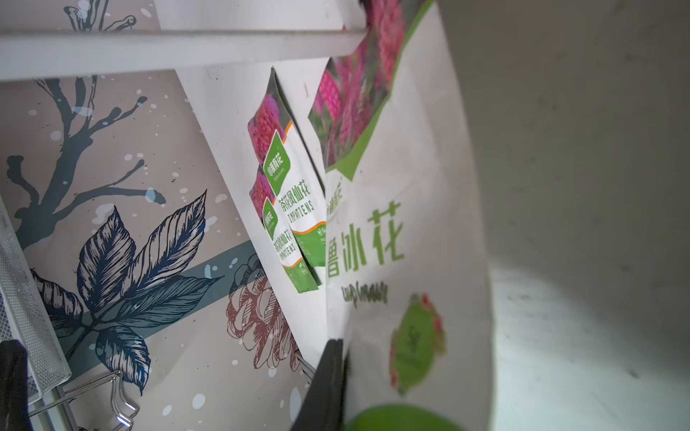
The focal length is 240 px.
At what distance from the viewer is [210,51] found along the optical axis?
69 millimetres

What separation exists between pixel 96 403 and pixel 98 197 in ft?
1.14

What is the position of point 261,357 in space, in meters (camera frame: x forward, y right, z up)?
(0.542, -0.191, -0.301)

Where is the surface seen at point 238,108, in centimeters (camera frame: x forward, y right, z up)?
(27.0, -12.0, 10.9)

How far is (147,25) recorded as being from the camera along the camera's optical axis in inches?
20.40

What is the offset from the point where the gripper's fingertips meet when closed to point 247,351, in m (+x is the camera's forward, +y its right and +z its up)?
(0.438, -0.218, -0.234)

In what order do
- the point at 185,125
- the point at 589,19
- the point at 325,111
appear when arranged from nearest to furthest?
the point at 589,19 < the point at 325,111 < the point at 185,125

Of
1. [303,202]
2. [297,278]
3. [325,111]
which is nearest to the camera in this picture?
[325,111]

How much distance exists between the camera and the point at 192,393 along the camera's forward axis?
0.48m

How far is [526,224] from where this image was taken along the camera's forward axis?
0.08 meters

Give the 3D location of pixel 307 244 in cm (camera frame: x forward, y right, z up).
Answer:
(23.6, -3.7, -2.8)

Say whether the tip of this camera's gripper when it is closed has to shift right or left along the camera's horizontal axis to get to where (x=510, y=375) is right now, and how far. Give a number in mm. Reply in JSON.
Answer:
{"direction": "right", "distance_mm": 69}

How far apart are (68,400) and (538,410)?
0.66 meters

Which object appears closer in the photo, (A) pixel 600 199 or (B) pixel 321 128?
(A) pixel 600 199

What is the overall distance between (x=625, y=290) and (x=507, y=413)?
8.2cm

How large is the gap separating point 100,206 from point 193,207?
6.26 inches

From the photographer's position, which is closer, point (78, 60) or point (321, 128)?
point (78, 60)

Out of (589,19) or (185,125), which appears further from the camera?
(185,125)

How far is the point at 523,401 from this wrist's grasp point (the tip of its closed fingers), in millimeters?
78

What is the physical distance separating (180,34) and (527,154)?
10.0 cm

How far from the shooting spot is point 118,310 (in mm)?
459

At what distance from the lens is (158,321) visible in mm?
480

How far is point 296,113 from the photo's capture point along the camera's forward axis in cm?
17.0

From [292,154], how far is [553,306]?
17.2cm

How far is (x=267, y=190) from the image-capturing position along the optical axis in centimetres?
28.0

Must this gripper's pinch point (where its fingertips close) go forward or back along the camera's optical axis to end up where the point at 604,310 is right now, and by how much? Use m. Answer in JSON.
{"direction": "back", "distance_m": 0.027}

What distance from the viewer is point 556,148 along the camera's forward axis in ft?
0.21
